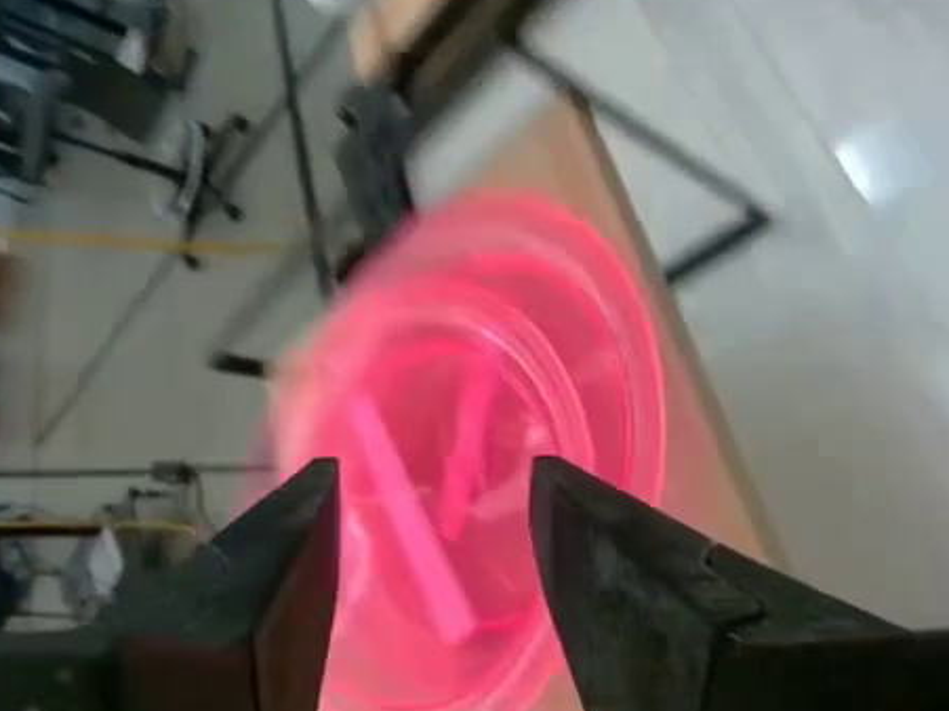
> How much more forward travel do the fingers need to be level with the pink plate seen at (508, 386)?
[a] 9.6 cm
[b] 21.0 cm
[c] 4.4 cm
[a]
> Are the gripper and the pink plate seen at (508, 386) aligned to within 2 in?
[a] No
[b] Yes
[b]
